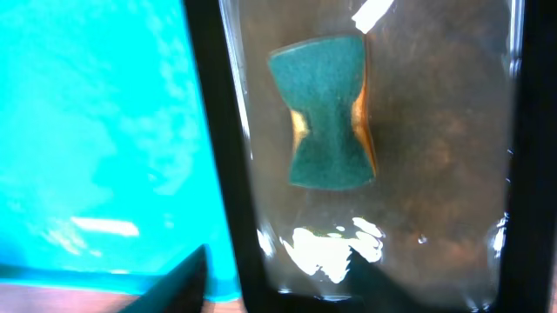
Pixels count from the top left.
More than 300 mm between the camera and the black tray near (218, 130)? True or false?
False.

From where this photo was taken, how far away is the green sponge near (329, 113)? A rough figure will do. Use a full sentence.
The green sponge near (329, 113) lies at roughly 178 mm from the camera.

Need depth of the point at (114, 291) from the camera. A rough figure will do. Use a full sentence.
The z-distance from the camera to the point at (114, 291) is 328 mm.

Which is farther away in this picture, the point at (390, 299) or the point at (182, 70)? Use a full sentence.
From the camera's viewpoint, the farther of the point at (390, 299) and the point at (182, 70) is the point at (182, 70).

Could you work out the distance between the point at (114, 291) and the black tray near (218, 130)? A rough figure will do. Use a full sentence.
The actual distance between the point at (114, 291) and the black tray near (218, 130) is close to 268 mm.

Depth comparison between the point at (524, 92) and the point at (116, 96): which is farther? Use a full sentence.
Of the point at (524, 92) and the point at (116, 96), the more remote from the camera is the point at (116, 96).

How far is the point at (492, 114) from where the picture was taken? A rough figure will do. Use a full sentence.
In this image, the depth of the point at (492, 114) is roughly 171 mm.

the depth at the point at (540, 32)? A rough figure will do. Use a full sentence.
From where the picture was taken, the point at (540, 32) is about 149 mm away.

